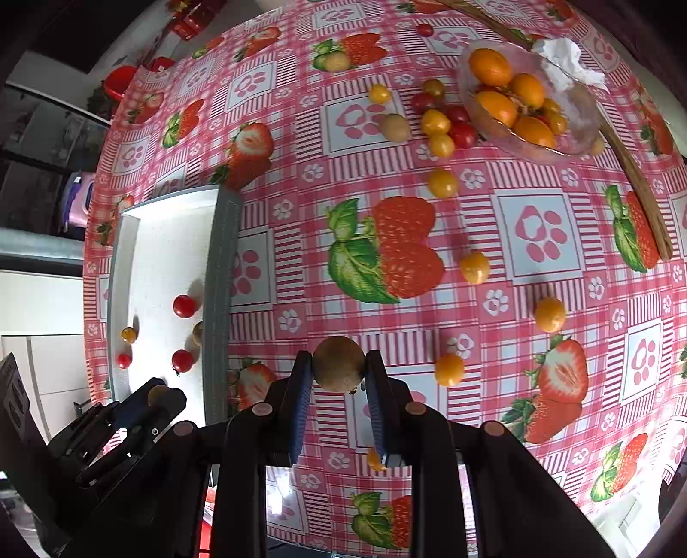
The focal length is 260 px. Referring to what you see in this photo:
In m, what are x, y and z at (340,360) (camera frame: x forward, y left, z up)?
(0.113, -0.001, -0.029)

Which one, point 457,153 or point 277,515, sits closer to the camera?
point 457,153

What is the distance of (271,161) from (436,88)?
0.166m

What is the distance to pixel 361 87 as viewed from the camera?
200 millimetres

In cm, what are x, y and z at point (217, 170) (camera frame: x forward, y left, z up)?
(24.6, 13.1, 13.4)

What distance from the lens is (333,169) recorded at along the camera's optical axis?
0.204 m

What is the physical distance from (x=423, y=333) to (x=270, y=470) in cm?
19.4

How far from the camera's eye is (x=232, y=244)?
0.218 m

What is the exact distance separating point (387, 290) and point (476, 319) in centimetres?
6.8

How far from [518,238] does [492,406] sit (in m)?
0.126

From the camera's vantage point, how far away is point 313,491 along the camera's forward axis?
0.196 m

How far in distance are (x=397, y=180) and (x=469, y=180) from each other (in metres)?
0.057

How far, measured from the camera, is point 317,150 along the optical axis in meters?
0.210

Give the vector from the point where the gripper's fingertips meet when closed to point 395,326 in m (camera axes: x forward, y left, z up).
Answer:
(0.055, -0.040, 0.013)

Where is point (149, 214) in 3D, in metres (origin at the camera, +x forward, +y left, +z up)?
(0.268, 0.243, 0.102)

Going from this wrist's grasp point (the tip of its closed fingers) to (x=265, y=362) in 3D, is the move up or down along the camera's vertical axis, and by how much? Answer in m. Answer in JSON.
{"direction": "down", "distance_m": 0.023}

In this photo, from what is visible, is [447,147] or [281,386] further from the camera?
[447,147]

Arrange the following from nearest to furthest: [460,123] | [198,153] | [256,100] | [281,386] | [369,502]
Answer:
[281,386]
[460,123]
[369,502]
[256,100]
[198,153]

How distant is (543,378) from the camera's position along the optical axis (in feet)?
0.479

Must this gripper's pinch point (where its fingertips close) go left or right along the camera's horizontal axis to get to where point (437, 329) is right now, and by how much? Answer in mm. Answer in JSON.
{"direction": "right", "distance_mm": 69}

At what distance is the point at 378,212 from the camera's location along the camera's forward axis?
191 mm

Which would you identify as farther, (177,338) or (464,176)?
(177,338)

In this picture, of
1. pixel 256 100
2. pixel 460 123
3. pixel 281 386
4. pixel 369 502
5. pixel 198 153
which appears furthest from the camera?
pixel 198 153

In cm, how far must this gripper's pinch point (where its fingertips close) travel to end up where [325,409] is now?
8.9

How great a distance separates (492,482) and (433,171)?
183 mm

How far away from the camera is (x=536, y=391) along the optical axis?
0.147 meters

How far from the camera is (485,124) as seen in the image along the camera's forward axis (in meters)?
0.135
